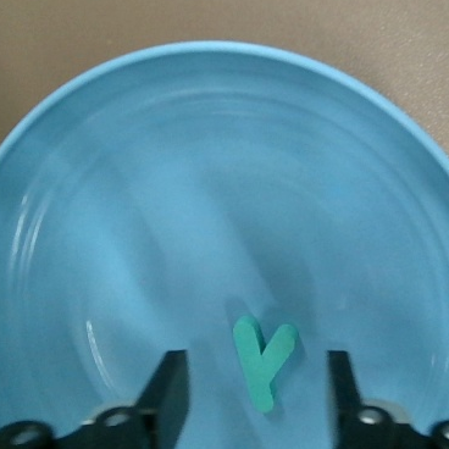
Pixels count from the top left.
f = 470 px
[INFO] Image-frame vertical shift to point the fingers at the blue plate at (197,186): up
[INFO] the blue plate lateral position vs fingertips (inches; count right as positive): -0.9
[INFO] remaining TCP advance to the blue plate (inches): 0.5
